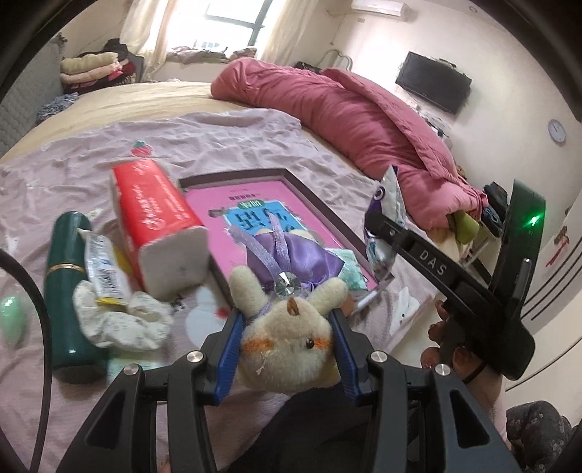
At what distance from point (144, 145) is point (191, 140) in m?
0.123

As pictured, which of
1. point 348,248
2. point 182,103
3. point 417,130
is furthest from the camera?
point 182,103

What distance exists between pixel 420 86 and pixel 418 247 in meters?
2.604

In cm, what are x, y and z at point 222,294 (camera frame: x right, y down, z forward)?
(-7.6, 4.7, 24.9)

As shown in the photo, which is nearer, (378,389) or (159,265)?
(378,389)

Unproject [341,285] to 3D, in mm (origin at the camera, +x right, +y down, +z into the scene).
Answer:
(31, 18, 124)

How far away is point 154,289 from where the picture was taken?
0.195m

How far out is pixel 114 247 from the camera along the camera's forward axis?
203mm

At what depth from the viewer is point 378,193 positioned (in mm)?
199

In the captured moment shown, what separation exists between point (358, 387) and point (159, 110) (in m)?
0.987

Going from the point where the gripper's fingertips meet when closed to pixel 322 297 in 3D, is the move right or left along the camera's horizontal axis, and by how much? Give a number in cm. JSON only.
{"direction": "right", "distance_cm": 1.9}

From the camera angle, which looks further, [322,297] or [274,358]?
[322,297]

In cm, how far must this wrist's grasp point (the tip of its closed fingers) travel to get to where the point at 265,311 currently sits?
2.6

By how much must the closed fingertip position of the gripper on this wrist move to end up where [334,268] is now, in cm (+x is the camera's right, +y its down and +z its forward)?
(2.9, -2.6, 0.5)

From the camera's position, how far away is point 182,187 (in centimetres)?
32.3

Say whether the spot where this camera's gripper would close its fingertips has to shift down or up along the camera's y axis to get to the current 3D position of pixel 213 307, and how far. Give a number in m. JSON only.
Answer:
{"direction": "down", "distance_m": 0.024}

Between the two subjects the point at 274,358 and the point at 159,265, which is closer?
the point at 274,358

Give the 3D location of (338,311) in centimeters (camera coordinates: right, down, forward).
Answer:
(2.6, 3.0, 11.2)

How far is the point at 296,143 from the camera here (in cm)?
65.0

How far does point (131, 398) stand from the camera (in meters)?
0.049

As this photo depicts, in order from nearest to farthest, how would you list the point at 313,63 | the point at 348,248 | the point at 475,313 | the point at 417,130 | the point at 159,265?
the point at 475,313 → the point at 159,265 → the point at 348,248 → the point at 417,130 → the point at 313,63

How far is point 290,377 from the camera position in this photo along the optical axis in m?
0.090

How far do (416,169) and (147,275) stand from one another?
26.90 inches

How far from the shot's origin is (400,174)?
0.571m

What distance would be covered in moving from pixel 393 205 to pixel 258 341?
16.9cm

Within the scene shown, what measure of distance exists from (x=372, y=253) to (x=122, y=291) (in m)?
0.237

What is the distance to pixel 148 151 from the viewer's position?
1.322ft
